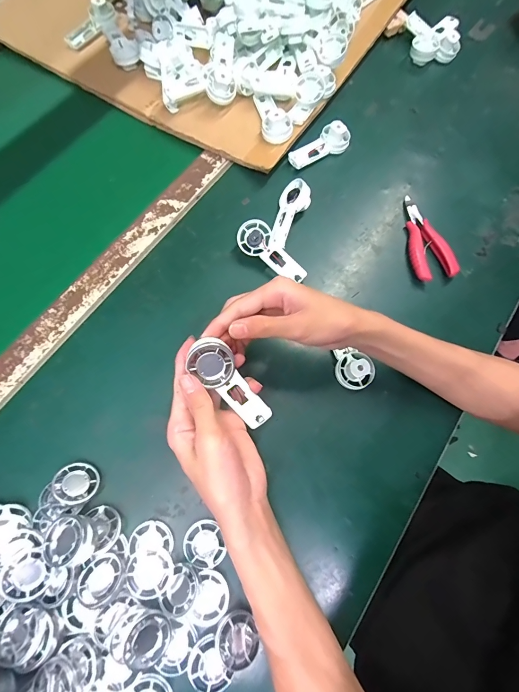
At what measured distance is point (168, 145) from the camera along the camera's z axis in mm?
481

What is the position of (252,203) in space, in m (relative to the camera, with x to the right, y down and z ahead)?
(-0.009, -0.182, 0.437)

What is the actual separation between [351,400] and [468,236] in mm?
273

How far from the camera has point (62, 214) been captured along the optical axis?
467mm

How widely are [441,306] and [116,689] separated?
19.02 inches

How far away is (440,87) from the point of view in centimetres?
51.0

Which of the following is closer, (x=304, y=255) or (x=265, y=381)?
(x=265, y=381)

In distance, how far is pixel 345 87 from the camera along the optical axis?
506mm

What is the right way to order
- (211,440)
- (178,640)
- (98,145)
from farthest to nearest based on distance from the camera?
(98,145)
(178,640)
(211,440)

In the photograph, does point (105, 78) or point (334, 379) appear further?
point (105, 78)

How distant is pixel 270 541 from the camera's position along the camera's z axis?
264mm

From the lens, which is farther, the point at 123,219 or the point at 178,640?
the point at 123,219

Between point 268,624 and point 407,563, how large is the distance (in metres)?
0.247

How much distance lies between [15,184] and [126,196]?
13.9 cm

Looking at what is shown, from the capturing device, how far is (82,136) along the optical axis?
472 millimetres

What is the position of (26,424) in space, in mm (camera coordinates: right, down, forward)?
(-236, 79, 345)

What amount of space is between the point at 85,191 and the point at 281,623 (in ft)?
1.764

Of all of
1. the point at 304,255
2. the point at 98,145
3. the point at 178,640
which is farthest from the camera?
the point at 98,145

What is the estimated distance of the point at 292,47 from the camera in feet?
1.543

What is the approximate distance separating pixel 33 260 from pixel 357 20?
1.855 feet

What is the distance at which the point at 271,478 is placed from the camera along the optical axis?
0.348 m

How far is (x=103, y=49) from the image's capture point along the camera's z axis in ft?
1.644

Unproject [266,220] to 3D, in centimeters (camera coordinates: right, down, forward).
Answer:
(0.9, -15.7, 42.4)
